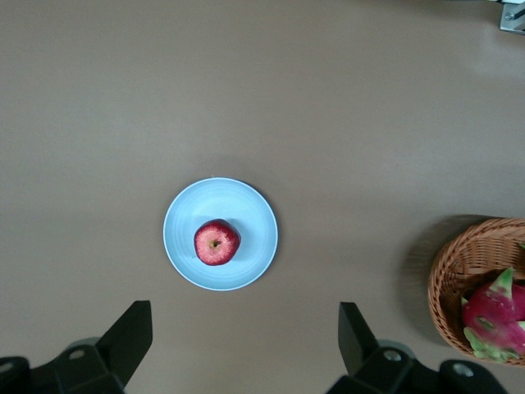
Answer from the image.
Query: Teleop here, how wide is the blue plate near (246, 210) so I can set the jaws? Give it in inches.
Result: roughly 7.9 in
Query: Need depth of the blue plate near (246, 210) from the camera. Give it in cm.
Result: roughly 56.3 cm
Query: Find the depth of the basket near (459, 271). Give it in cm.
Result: roughly 55.8 cm
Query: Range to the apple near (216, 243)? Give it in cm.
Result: roughly 49.5 cm
